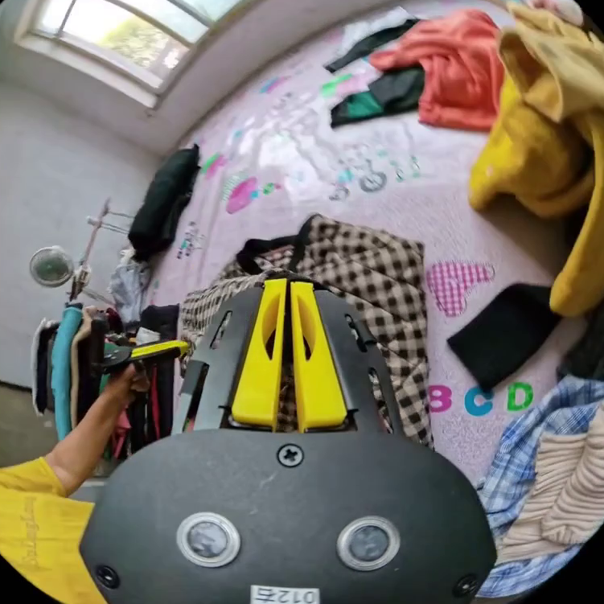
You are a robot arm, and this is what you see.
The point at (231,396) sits 7 cm from the camera.
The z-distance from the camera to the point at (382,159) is 41 cm.
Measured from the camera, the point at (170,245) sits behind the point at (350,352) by 84 cm.
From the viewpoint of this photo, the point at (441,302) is 30 cm away.
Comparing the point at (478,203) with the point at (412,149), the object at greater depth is the point at (412,149).
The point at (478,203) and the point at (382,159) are 23 cm apart.
